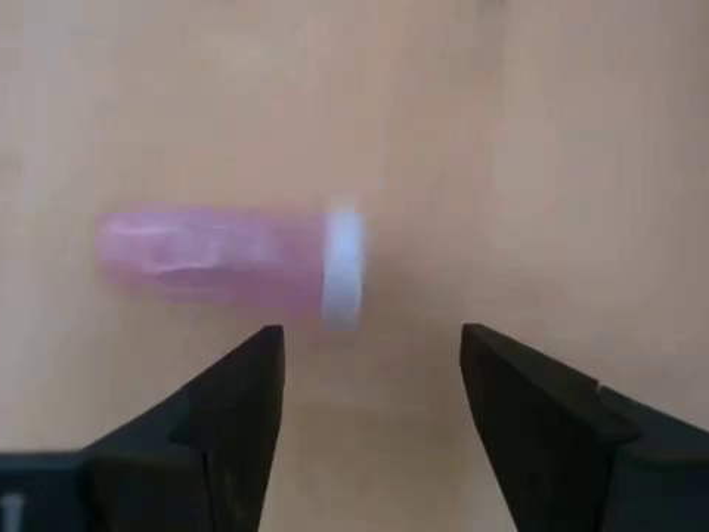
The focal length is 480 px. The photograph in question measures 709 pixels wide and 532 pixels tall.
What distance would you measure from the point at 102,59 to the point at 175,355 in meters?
0.093

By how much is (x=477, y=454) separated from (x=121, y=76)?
150 mm

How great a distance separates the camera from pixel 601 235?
12.9cm

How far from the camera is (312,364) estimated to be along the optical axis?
0.131 m

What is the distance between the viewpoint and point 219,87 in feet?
0.452

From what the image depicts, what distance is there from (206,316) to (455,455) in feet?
0.257

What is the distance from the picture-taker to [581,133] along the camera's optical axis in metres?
0.131

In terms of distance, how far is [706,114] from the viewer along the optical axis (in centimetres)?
13.0

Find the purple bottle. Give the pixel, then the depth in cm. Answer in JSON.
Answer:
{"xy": [228, 262], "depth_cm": 13.4}

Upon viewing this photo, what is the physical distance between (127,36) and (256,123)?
0.050 meters

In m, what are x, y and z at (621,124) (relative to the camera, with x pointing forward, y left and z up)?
(0.131, -0.072, 0.038)

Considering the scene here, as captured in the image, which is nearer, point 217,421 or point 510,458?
point 217,421

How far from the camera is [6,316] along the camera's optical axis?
0.450 feet

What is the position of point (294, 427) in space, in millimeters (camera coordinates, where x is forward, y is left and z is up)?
(130, 17, -45)

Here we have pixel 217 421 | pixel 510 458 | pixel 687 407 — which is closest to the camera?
pixel 217 421

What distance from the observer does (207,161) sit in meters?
0.136

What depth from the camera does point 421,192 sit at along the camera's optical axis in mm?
132
